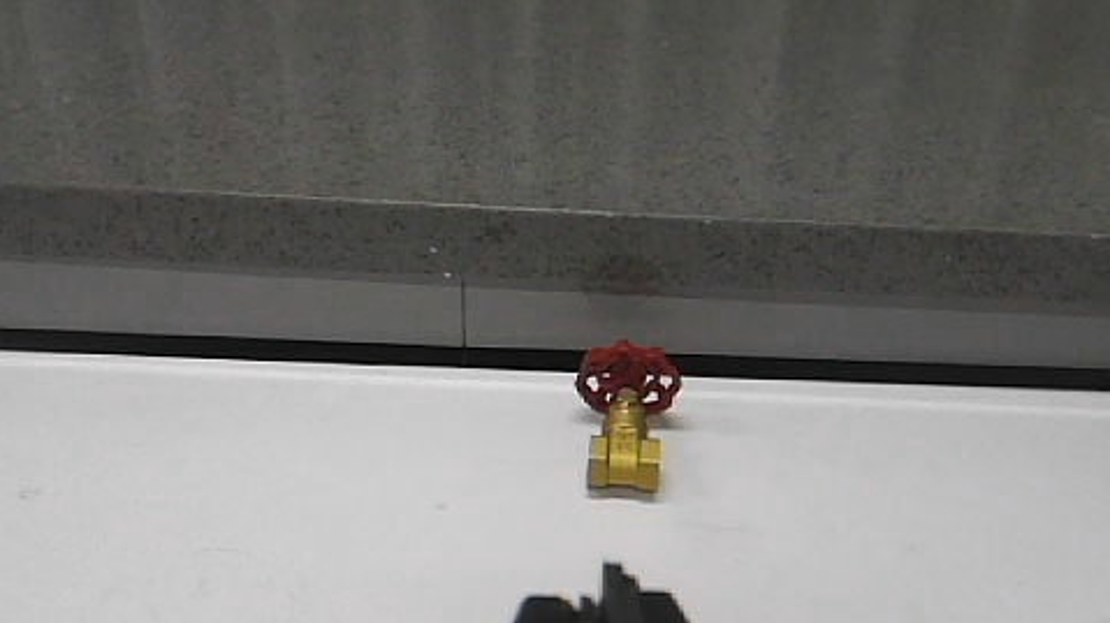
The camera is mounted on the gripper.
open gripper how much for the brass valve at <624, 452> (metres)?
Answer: 0.029
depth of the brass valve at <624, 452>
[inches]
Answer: 20.7
